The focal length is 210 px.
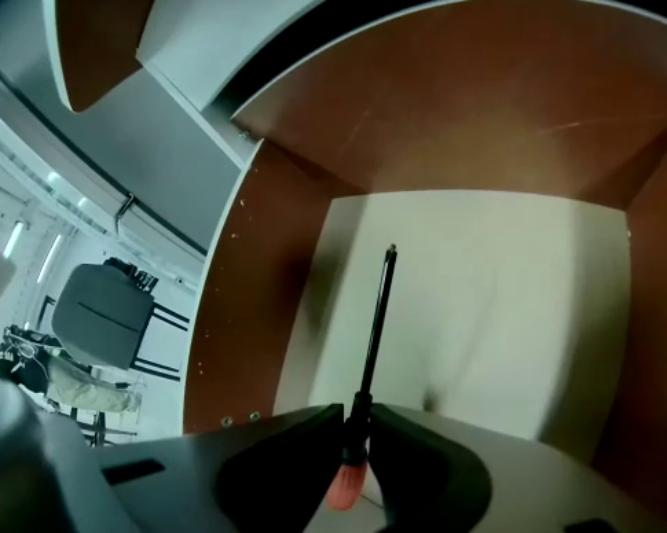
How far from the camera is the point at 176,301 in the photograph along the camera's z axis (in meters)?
1.454

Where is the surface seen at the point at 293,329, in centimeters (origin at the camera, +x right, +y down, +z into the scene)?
(-4.3, 6.4, 21.0)

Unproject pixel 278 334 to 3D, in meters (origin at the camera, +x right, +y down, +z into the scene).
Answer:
(-0.056, 0.066, 0.197)

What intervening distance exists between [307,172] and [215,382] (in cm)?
21.2

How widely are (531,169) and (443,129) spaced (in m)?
0.069

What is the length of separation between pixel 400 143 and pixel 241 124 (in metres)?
0.131

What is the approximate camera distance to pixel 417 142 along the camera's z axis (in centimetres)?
13.4

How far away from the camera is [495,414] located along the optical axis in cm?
9.0

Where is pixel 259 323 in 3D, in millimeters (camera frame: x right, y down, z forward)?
(-69, 51, 182)

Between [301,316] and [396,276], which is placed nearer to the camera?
[396,276]

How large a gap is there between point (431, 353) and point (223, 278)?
0.168m

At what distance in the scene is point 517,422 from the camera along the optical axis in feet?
0.260

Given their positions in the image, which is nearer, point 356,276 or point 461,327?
point 461,327

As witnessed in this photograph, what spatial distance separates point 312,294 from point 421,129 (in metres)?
0.168

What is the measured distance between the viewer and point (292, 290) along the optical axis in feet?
0.682

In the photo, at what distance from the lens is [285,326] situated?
0.204 metres

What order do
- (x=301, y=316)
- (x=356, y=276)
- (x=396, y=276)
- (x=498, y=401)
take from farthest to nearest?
(x=301, y=316) > (x=356, y=276) > (x=396, y=276) > (x=498, y=401)

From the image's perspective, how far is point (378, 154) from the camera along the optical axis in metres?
0.159

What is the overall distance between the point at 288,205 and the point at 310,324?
0.386ft

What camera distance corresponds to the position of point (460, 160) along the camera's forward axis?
0.132m

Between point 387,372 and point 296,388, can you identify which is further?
point 296,388

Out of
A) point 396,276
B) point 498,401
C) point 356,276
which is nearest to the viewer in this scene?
point 498,401

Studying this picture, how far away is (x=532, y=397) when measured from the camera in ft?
0.263
